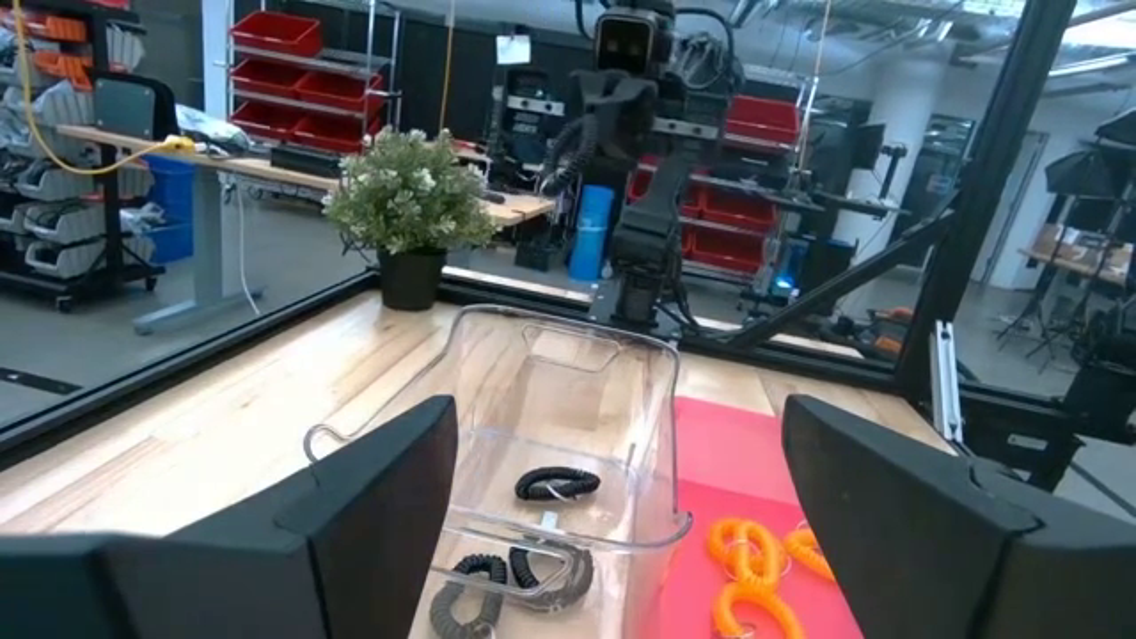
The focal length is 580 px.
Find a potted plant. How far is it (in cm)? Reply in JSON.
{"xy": [403, 203], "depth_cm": 66.0}
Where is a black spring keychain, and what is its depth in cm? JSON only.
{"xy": [558, 481], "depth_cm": 43.1}
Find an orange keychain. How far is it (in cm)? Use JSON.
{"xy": [794, 542], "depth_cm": 40.6}
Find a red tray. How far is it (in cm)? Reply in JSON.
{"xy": [274, 32], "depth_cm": 399.9}
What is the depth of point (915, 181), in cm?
400.5
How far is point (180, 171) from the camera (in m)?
3.15
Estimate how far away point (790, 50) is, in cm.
421.5
